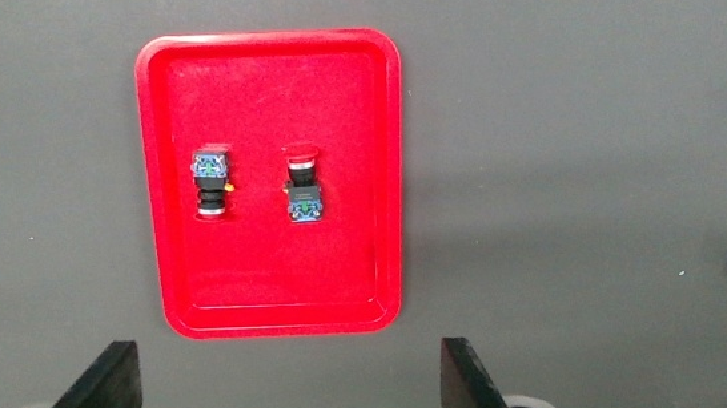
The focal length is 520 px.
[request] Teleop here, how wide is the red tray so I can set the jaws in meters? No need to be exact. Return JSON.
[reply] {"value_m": 0.27}
